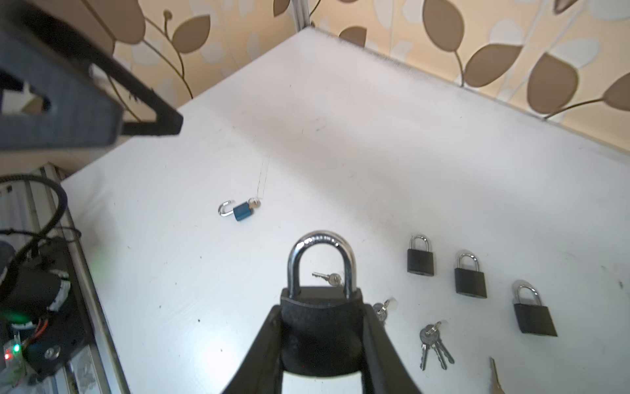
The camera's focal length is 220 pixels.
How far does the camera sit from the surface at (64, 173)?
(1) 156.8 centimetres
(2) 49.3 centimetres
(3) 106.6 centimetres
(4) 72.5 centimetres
2
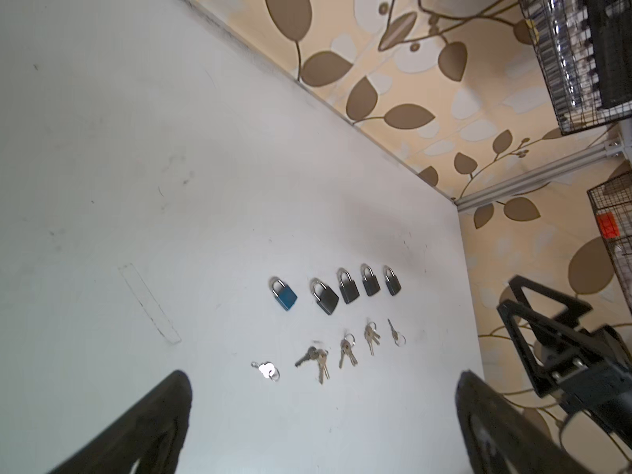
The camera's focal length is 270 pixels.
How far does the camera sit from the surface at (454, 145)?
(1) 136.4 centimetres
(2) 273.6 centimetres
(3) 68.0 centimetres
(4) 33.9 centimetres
3
